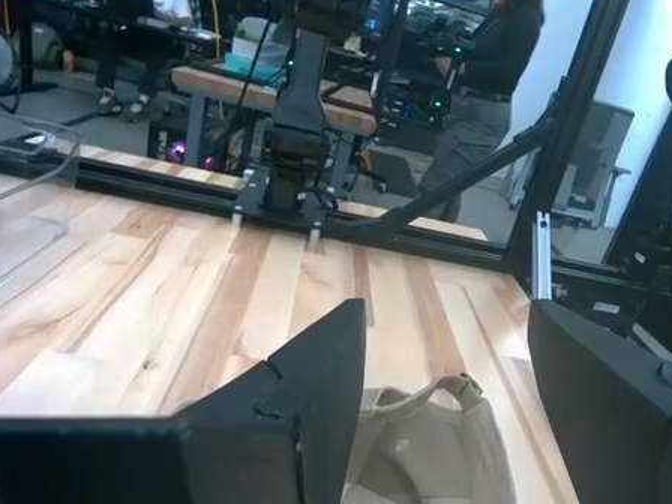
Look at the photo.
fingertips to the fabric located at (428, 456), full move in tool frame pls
2 millimetres to the right, 169 millimetres down, 135 millimetres forward
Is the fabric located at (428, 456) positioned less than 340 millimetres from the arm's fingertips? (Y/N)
Y
